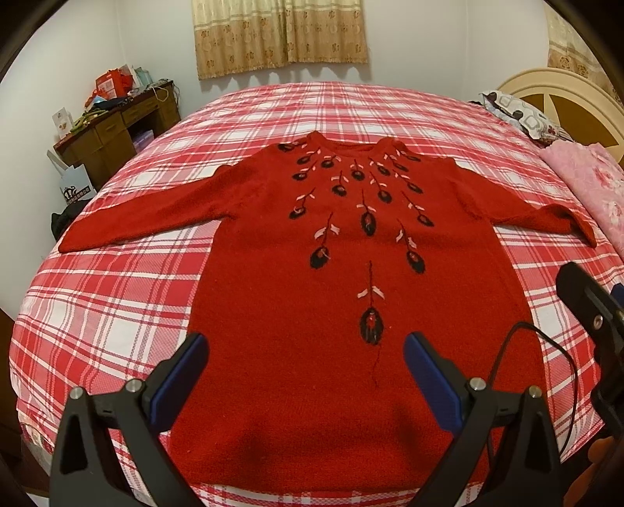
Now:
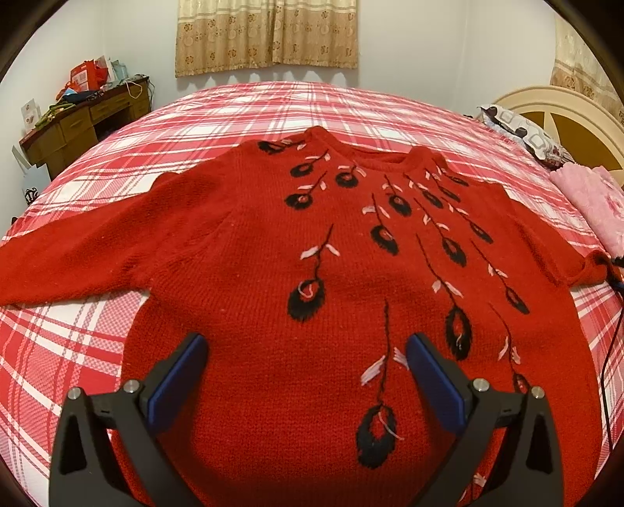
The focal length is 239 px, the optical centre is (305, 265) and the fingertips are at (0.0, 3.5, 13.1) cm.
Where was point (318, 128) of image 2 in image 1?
[315, 133]
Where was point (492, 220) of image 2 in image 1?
[430, 180]
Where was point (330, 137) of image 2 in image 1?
[322, 139]
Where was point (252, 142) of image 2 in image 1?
[274, 145]
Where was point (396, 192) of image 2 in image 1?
[358, 169]
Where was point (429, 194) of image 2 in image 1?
[382, 168]
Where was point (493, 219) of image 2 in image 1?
[432, 180]
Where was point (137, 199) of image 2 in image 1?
[209, 180]
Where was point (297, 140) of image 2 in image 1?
[302, 142]
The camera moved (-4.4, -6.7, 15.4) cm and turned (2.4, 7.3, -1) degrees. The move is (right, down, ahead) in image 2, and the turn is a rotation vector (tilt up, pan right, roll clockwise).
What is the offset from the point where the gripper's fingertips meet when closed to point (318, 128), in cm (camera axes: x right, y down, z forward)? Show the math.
In image 1: (315, 133)
Lens distortion: large, but it mostly cancels out here
Without the rotation = (315, 133) rotated by (-2.4, -7.3, 1) degrees = (287, 145)
Shift in x = 287 - 318 = -31 px
Pixels from centre = 287 - 305 = -18 px
Depth = (focal length × move right - pixels from centre × move ahead) / shift = (239 × (-4.4) - (-18) × 15.4) / (-31) = (-1051.6 - (-277.2)) / (-31) = -774.4 / (-31) = 25.0 cm
Right of the camera ≈ 1.6 cm
Down from the camera ≈ -16.3 cm
From the fingertips = (right, down, depth) - fingertips = (1.6, -16.3, 25.0) - (0.0, 3.5, 13.1) = (1.6, -19.8, 11.9) cm
Between the fingers? no
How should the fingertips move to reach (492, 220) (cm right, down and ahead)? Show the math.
In image 1: (430, 180)
Lens distortion: too large to triangulate
Depth by eye ≈ 19.2 cm
Right of the camera ≈ 19.9 cm
Down from the camera ≈ -4.9 cm
From the fingertips = (right, down, depth) - fingertips = (19.9, -4.9, 19.2) - (0.0, 3.5, 13.1) = (19.9, -8.4, 6.1) cm
Between the fingers? no
